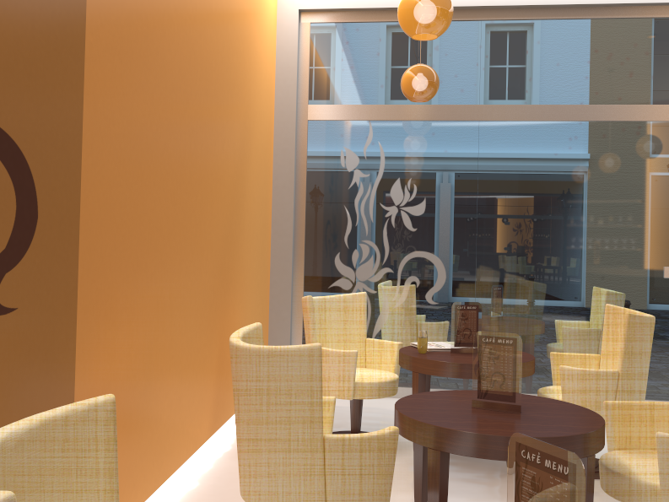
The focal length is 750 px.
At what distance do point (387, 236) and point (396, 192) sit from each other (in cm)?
40

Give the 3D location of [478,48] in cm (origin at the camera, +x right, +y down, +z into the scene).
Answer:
(129, -181, 669)

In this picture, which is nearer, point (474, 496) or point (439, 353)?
point (474, 496)

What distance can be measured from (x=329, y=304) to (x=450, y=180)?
1.89 meters

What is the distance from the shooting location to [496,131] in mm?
6683

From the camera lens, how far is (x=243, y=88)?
5.50 m

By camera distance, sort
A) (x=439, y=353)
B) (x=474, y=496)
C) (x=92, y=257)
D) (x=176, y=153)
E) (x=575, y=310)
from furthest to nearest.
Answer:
(x=575, y=310), (x=439, y=353), (x=474, y=496), (x=176, y=153), (x=92, y=257)

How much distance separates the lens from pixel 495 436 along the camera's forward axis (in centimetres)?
285

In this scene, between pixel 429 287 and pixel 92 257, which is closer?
pixel 92 257

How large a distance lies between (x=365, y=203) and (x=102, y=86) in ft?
13.2

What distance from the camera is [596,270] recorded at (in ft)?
21.7

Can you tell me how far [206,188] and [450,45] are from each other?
3.18 meters

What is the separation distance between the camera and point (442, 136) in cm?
673

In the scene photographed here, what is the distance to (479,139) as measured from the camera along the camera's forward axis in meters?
6.70

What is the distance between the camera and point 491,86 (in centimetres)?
668

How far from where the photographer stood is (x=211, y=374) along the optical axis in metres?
4.82

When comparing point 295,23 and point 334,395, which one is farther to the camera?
point 295,23

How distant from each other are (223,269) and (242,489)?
2257 millimetres

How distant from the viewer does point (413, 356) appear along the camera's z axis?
15.6ft

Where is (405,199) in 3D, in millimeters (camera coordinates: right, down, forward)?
(637, -465, 6763)

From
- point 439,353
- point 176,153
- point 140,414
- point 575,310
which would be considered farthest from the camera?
point 575,310

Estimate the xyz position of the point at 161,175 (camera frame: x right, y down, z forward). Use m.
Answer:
(-0.87, -0.38, 3.73)

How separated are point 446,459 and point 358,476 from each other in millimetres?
395
